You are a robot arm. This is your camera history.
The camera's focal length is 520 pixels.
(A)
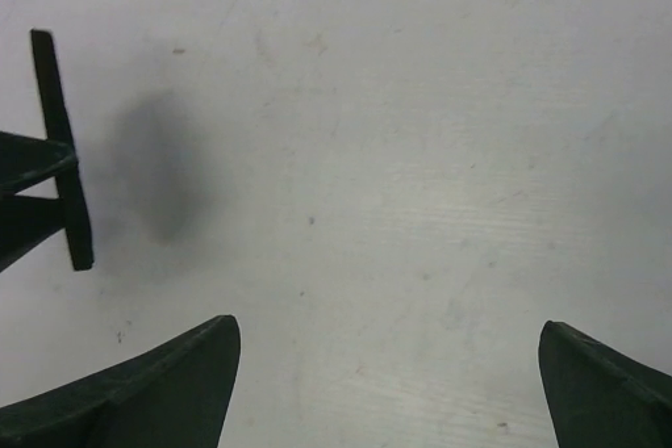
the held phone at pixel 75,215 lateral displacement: Left 193 mm
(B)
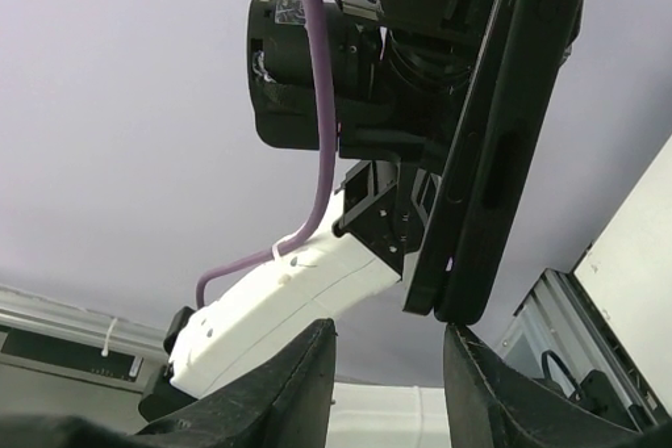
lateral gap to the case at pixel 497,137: Right 24 mm
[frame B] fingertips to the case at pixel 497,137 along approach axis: 13 mm
